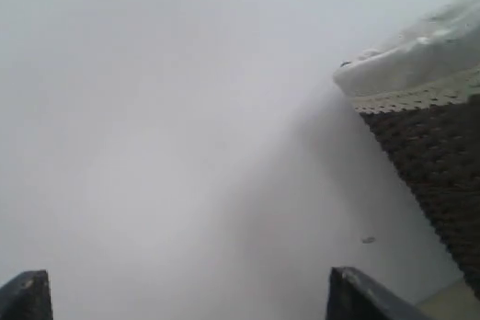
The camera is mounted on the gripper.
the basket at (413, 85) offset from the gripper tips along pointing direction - 31.9cm
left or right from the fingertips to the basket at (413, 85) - Right
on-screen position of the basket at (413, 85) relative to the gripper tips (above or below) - Above
